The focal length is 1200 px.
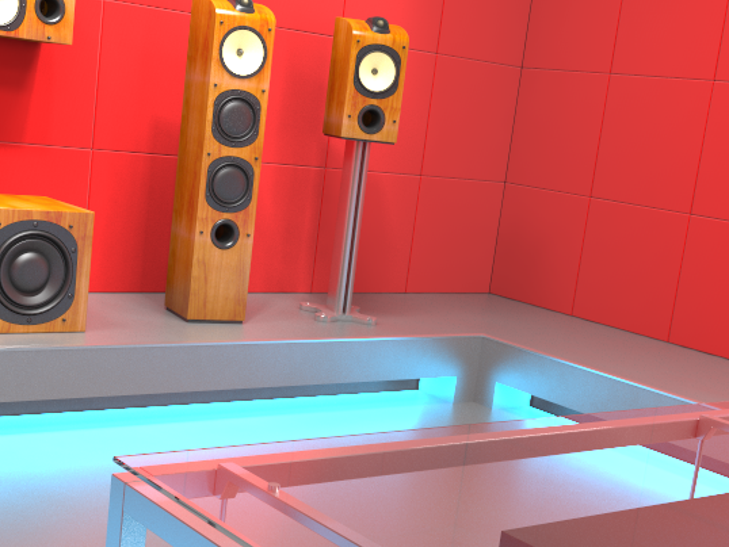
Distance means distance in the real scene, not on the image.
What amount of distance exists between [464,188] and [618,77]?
2.61ft

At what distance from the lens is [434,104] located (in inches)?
199

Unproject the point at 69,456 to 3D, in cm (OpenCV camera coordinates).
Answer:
(-79, 49, 316)

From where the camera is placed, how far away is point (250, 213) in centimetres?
393

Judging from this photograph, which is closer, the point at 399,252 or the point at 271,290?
the point at 271,290

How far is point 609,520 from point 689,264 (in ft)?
12.4

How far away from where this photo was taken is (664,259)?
4710 mm

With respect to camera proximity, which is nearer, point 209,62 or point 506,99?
point 209,62

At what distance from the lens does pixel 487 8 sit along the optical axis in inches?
202

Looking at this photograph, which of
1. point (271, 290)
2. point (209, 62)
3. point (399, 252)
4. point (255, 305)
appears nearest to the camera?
point (209, 62)

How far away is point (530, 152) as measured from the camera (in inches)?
208

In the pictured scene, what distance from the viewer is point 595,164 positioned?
4990mm

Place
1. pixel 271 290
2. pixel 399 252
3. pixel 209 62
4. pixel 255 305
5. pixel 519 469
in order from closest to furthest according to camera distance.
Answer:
pixel 519 469, pixel 209 62, pixel 255 305, pixel 271 290, pixel 399 252

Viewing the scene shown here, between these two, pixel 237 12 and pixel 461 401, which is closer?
pixel 237 12

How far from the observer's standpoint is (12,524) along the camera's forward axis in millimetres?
2632

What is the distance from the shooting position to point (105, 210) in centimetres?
420

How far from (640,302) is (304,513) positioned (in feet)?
13.3

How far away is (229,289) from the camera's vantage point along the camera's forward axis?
3944 mm

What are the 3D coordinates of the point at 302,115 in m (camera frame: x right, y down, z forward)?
(-0.24, -0.60, 4.65)

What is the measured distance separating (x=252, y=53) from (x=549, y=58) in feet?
5.81

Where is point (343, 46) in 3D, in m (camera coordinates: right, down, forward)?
(-0.07, -0.78, 4.18)

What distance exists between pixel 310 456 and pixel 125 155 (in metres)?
3.31

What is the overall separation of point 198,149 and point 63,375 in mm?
910
